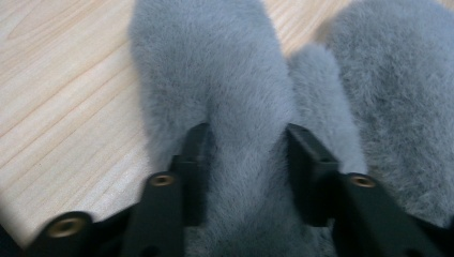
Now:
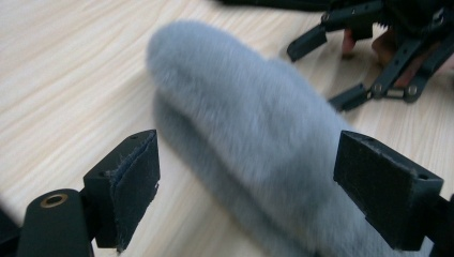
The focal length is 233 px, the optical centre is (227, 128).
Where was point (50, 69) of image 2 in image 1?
[89, 45]
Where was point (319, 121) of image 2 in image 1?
moved
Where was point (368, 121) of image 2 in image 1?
out of view
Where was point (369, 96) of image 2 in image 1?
out of view
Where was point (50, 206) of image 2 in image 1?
on the gripper
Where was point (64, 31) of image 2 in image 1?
out of view
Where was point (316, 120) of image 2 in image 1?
moved
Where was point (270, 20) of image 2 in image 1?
out of view
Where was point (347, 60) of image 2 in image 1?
out of view
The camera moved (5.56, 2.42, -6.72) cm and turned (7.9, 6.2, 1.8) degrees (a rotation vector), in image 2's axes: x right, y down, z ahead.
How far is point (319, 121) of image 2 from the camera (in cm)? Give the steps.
Same point in image 1: it moved, so can't triangulate
Estimated depth ≈ 13.8 cm
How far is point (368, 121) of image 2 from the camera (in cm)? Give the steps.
Same point in image 1: out of view, so can't triangulate
Estimated depth ≈ 22.8 cm
